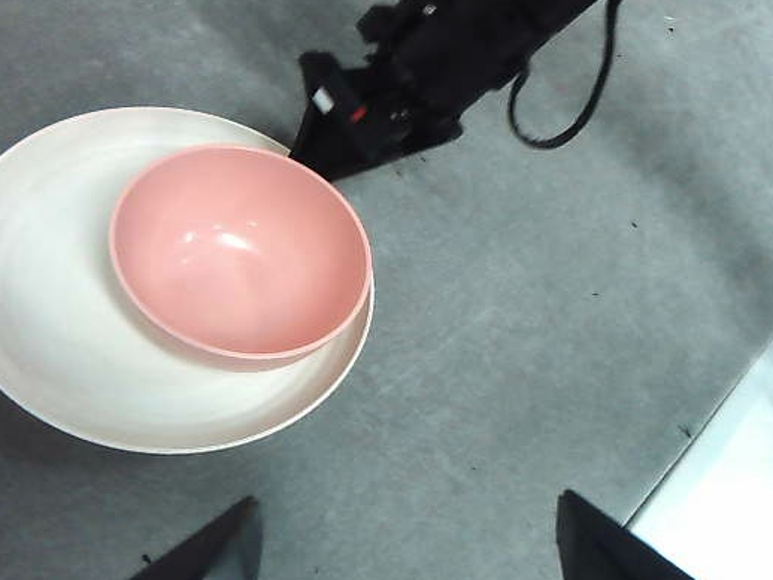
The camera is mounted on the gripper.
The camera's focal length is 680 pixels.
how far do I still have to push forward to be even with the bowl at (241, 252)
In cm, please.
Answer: 25.6 cm
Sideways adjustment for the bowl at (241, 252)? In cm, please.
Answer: 9.3 cm to the left
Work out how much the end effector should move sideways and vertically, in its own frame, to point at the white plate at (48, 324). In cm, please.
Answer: 16.7 cm to the left, then 2.6 cm down
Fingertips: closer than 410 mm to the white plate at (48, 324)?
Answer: yep
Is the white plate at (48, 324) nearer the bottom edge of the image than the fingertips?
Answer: nope
